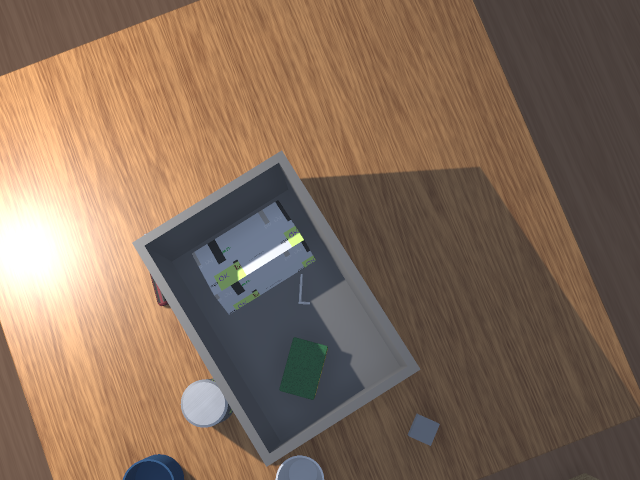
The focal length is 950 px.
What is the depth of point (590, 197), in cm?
243.1
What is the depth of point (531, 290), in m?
1.60
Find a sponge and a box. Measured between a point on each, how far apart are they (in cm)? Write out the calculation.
Sponge: at (303, 368), depth ~ 155.4 cm
Box: at (253, 257), depth ~ 152.3 cm
Difference in the image plane ~ 19.8 cm
Depth difference = 155.4 - 152.3 = 3.1 cm
Distance = sqrt(difference in the image plane**2 + depth difference**2) = sqrt(19.8**2 + 3.1**2) = 20.0 cm
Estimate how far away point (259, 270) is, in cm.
151.4
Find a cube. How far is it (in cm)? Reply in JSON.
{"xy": [423, 429], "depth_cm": 153.6}
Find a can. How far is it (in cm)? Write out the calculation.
Location: (204, 404)
Edges: (190, 384), (215, 424)
Size in the image = sqrt((215 - 190)**2 + (424 - 384)**2) = 47 px
Physical size ~ 7.3 cm
Distance from the camera = focal length * physical size / size in the image = 950 * 7.3 / 47 = 147.6 cm
